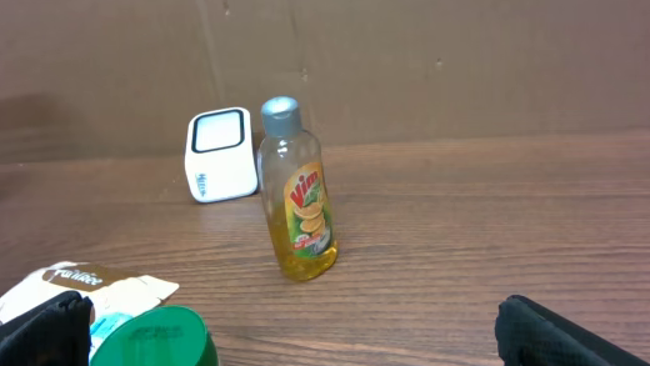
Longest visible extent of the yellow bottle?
16.5cm
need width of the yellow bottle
5.5cm
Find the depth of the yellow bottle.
33.0cm
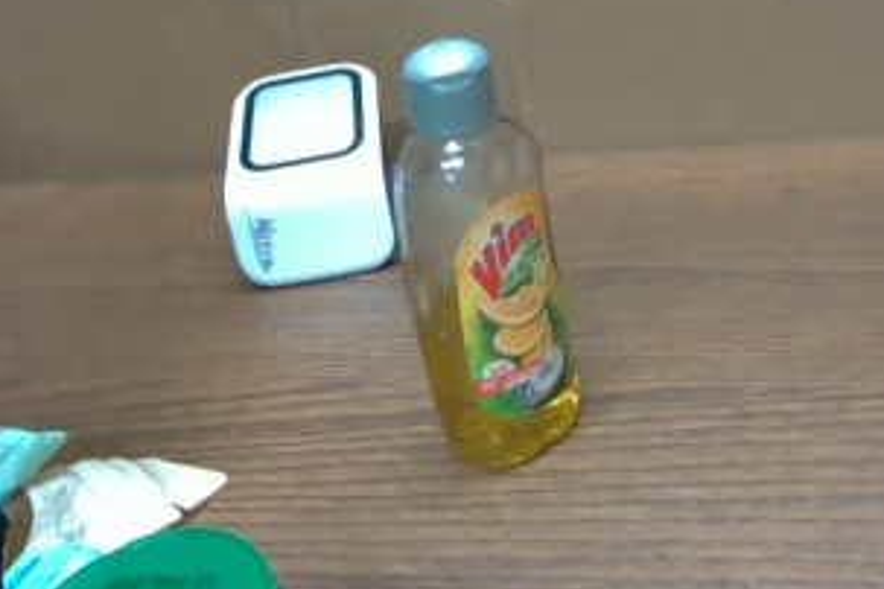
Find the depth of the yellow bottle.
33.0cm
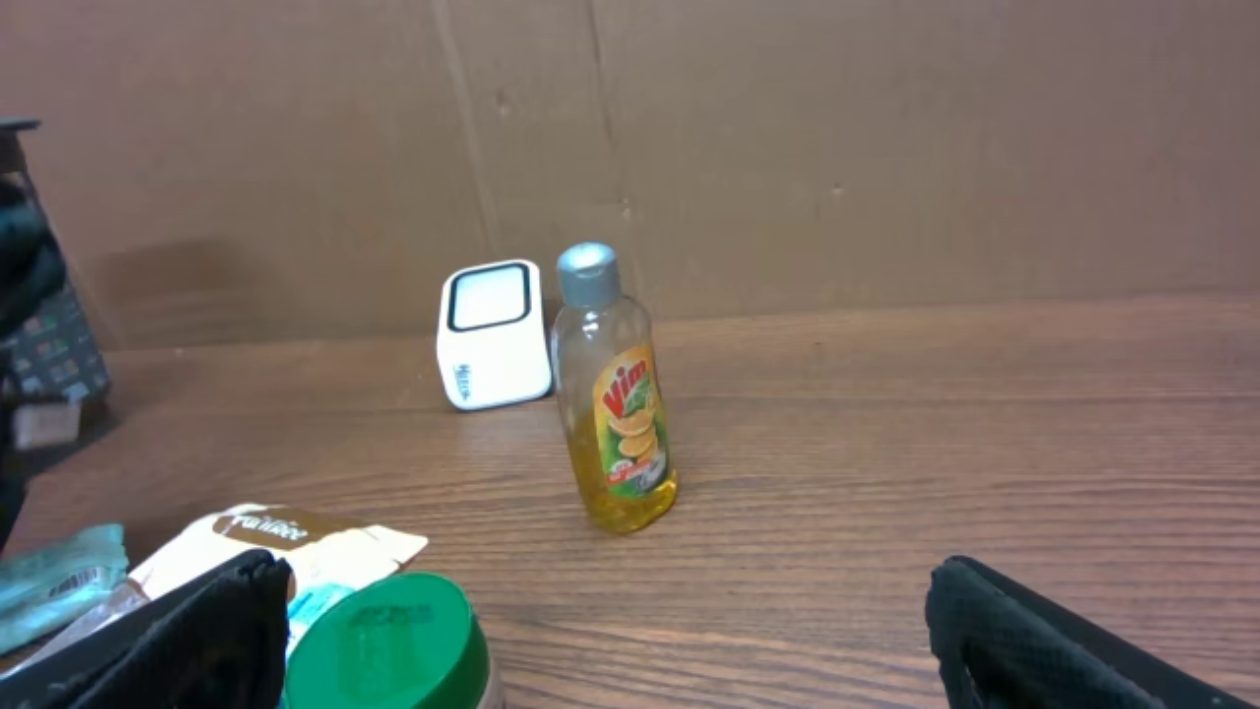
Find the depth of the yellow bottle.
33.0cm
